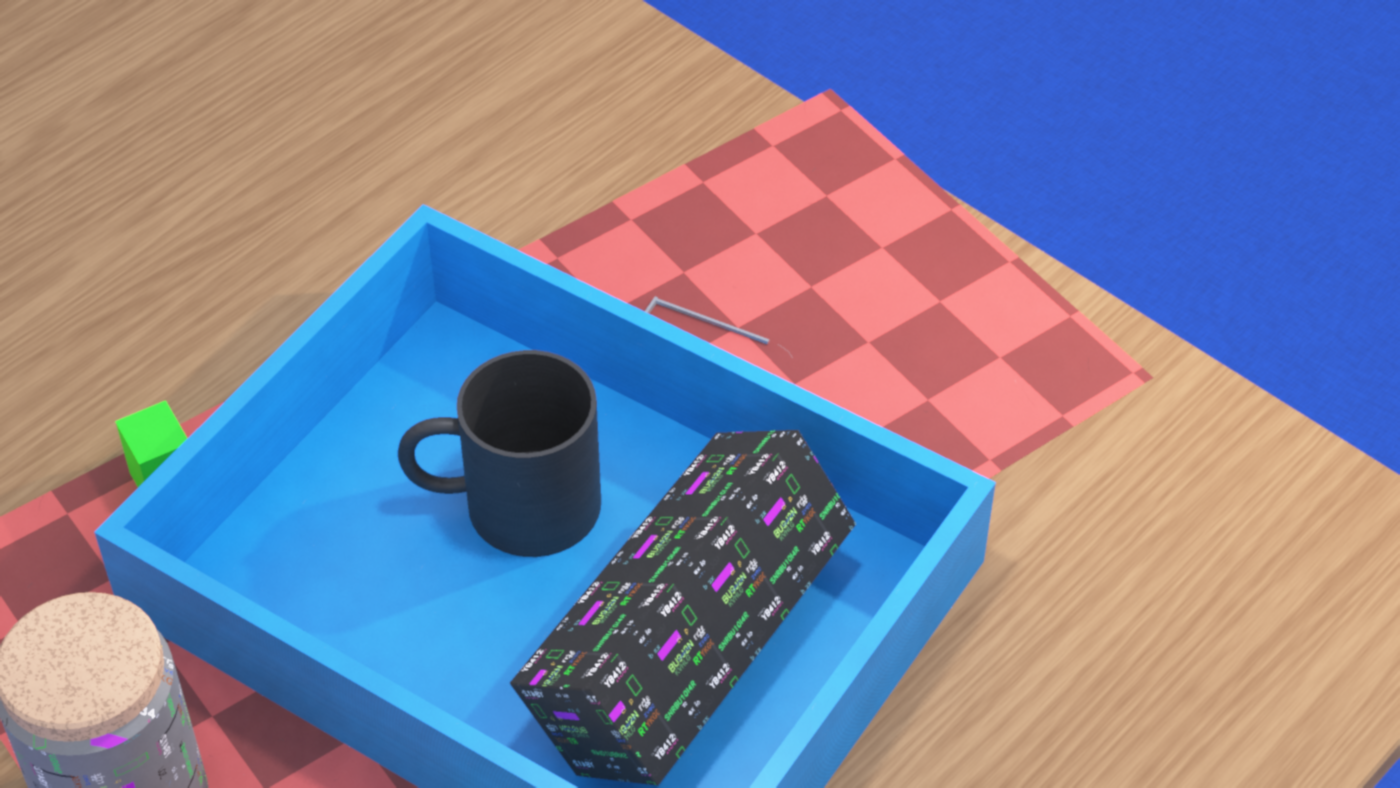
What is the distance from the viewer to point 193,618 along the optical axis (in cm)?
136.4

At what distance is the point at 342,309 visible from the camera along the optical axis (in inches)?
57.88

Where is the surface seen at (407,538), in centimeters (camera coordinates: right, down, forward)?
(-17.1, 8.5, 144.8)

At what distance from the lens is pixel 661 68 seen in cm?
171.3

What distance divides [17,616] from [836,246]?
56.1cm

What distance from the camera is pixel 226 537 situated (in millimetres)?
1449

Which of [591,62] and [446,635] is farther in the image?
[591,62]

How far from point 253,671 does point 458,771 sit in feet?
0.473

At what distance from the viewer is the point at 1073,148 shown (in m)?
2.885

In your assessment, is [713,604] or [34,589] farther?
[34,589]

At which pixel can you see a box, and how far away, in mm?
[684, 606], 1314 mm

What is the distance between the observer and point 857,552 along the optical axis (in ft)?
4.731

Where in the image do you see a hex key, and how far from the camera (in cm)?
[705,319], 155.9 cm

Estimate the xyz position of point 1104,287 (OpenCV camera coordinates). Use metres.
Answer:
(0.448, -0.118, 2.743)

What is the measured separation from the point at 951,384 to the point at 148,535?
0.493 metres

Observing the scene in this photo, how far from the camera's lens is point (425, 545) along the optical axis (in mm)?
1445

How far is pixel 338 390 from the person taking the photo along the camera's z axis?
150.8 cm

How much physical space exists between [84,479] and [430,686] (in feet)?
0.865

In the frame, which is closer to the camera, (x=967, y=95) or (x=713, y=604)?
(x=713, y=604)
